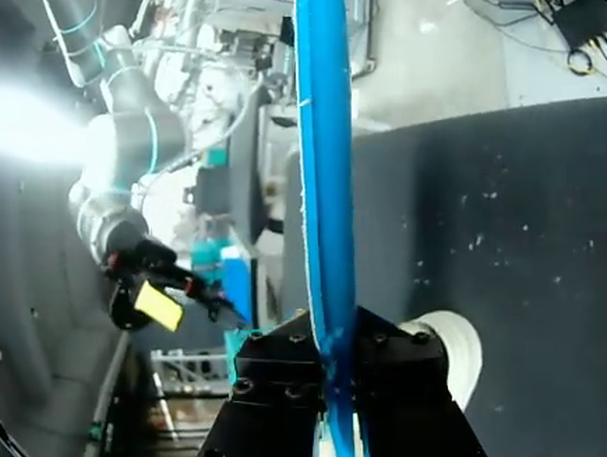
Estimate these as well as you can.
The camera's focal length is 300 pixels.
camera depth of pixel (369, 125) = 1.48 meters
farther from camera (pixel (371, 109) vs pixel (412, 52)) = pixel (371, 109)
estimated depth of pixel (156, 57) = 1.08 meters
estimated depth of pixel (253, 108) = 1.28 meters
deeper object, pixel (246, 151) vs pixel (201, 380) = pixel (201, 380)
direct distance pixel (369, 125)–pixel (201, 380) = 4.26 meters
